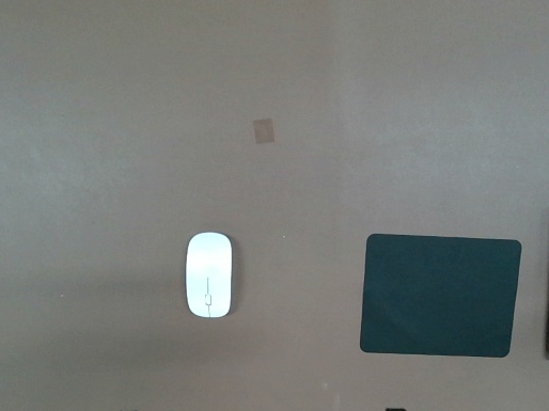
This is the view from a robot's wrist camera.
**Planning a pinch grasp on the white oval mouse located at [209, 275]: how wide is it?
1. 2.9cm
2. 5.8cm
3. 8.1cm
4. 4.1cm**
2

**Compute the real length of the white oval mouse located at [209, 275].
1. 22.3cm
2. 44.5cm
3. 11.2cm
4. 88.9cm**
3

